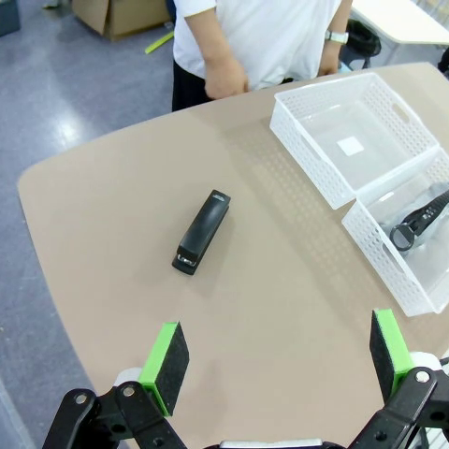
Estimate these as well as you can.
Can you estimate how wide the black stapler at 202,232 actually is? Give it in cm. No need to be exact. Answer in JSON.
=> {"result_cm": 3}
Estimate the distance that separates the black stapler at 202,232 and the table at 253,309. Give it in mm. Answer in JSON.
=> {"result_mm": 125}
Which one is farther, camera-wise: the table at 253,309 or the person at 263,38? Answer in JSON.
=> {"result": "person"}
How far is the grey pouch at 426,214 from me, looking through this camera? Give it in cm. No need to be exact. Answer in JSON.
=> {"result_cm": 48}
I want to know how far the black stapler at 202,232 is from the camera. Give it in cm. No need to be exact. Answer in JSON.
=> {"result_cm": 42}
